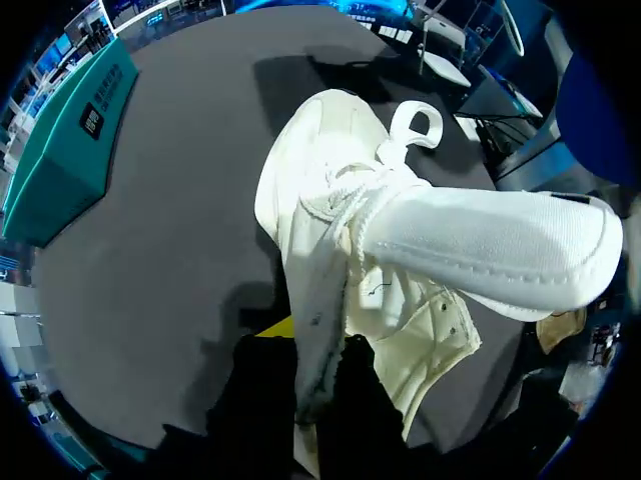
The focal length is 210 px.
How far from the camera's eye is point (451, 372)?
0.630 feet

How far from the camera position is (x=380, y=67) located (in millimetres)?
292

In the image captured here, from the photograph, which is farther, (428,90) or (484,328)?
(428,90)

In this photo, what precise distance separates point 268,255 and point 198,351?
130 millimetres

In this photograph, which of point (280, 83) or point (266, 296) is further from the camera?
point (280, 83)

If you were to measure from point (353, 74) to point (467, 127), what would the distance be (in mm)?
638

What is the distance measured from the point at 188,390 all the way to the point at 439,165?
1.414 ft

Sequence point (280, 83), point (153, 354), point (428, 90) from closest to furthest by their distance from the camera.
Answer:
1. point (153, 354)
2. point (280, 83)
3. point (428, 90)

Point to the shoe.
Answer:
(341, 200)

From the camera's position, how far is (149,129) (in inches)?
8.69

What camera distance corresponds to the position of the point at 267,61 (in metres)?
0.268

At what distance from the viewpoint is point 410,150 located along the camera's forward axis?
249 mm

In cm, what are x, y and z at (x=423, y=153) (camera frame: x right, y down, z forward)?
(15.3, -12.1, 25.1)

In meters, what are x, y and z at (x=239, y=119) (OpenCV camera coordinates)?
(-0.097, -0.158, 0.234)

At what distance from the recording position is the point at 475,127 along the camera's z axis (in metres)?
0.596

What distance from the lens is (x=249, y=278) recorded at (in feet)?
0.646

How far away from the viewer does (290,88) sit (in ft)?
0.834

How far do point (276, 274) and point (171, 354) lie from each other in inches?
6.14
